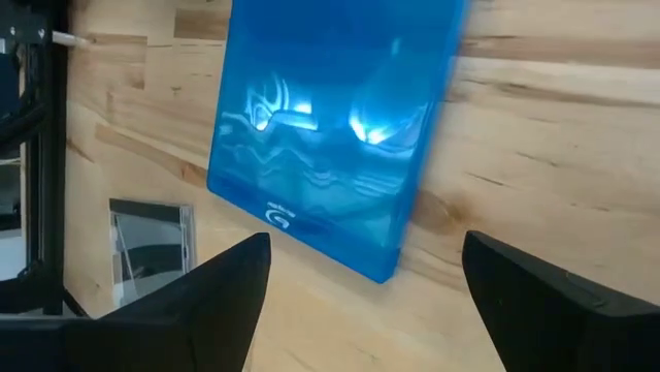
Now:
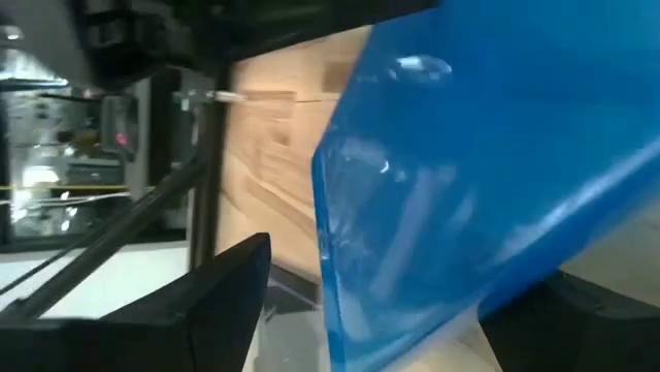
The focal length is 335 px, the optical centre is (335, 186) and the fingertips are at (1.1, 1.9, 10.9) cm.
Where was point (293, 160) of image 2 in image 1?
[150, 103]
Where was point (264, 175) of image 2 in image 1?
[119, 120]
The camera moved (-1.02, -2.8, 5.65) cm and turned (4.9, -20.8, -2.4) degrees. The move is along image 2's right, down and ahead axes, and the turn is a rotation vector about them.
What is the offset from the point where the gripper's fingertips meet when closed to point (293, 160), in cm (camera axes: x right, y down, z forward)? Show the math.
In image 1: (150, 103)
Lens distortion: small
Corrected for the turn = (150, 103) rotated by (-4.9, 20.8, 2.4) degrees = (291, 136)
Shift in y = 136 - 160 = -24 px
Pixels from centre = 136 - 186 = -50 px
Depth = (focal length × move down - pixels from centre × move ahead) / shift = (335 × (-2.8) - (-50) × 5.65) / (-24) = (-938 - (-282.5)) / (-24) = -655.5 / (-24) = 27.3 cm
Right of the camera = (x - centre x) × depth / focal length = (293 - 335) × 27.3 / 335 = -3.4 cm
Down from the camera = (y - centre y) × depth / focal length = (160 - 186) × 27.3 / 335 = -2.1 cm
From the fingertips = (right, down, depth) - fingertips = (-3.4, -2.1, 27.3) - (1.1, 1.9, 10.9) = (-4.5, -4.0, 16.4) cm
Between the fingers? no
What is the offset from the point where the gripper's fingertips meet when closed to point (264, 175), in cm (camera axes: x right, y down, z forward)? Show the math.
In image 1: (119, 120)
Lens distortion: small
Corrected for the turn = (119, 120) rotated by (-4.9, 20.8, 2.4) degrees = (267, 151)
Shift in y = 151 - 175 = -24 px
Pixels from centre = 151 - 186 = -35 px
Depth = (focal length × move down - pixels from centre × move ahead) / shift = (335 × (-2.8) - (-35) × 5.65) / (-24) = (-938 - (-197.75)) / (-24) = -740.25 / (-24) = 30.8 cm
Right of the camera = (x - centre x) × depth / focal length = (264 - 335) × 30.8 / 335 = -6.5 cm
Down from the camera = (y - centre y) × depth / focal length = (175 - 186) × 30.8 / 335 = -1.0 cm
From the fingertips = (right, down, depth) - fingertips = (-6.5, -1.0, 30.8) - (1.1, 1.9, 10.9) = (-7.6, -2.9, 19.9) cm
Between the fingers? no
